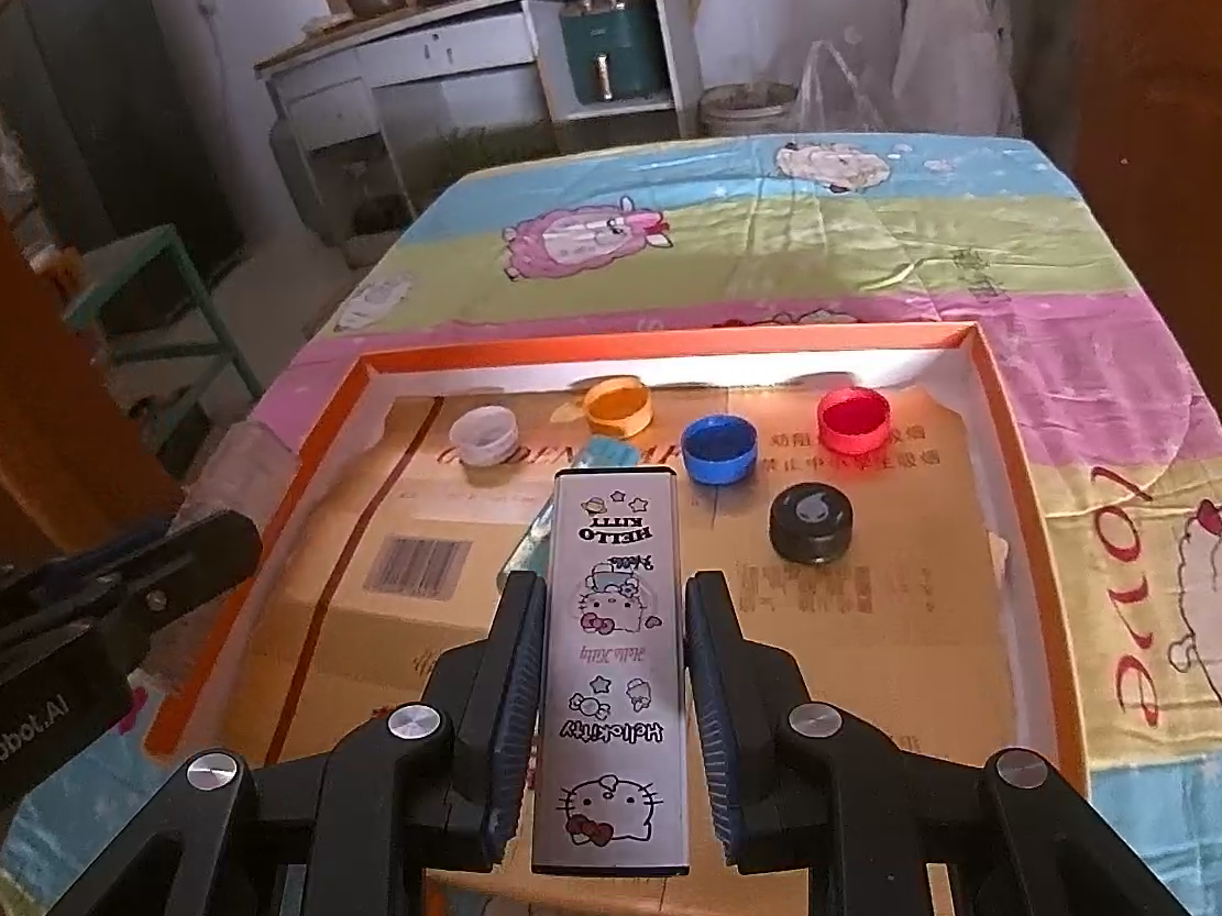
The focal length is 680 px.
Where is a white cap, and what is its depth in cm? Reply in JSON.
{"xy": [484, 432], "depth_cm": 30.1}
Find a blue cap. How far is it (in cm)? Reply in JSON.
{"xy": [719, 450], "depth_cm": 26.5}
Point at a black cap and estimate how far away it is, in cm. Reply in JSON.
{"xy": [812, 525], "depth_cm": 22.2}
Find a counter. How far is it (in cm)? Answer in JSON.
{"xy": [744, 244], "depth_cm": 40.7}
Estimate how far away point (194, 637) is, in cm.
14.5
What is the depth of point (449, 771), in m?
0.074
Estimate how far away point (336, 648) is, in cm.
23.4
